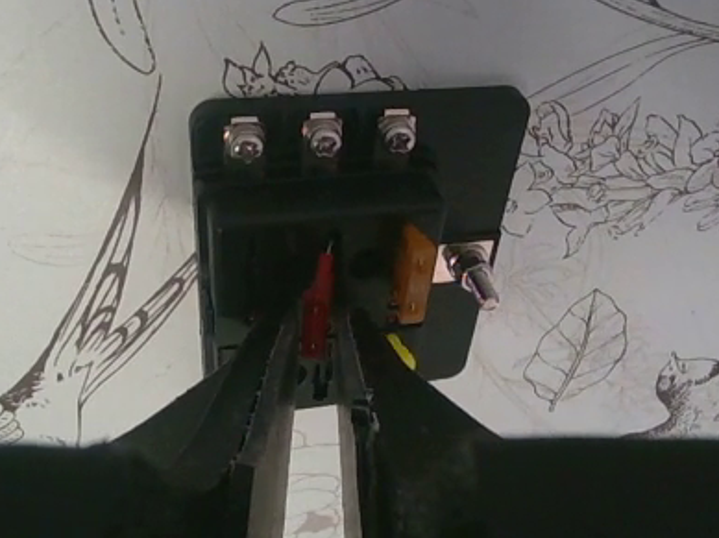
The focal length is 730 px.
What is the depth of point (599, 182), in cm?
17.7
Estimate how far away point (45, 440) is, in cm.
18.5
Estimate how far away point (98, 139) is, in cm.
13.9
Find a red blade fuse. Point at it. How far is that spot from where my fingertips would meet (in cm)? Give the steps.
Where the fingertips would meet: at (297, 323), depth ≈ 14.9 cm
Red blade fuse: at (316, 300), depth ≈ 14.2 cm
Ahead = object depth - fingertip depth = 14.2 - 14.9 = -0.7 cm
Right of the fingertips ≈ 0.4 cm
Down from the fingertips ≈ -0.5 cm
Straight-line distance = sqrt(ahead^2 + right^2 + down^2) = sqrt((-0.7)^2 + 0.4^2 + (-0.5)^2) = 0.9 cm
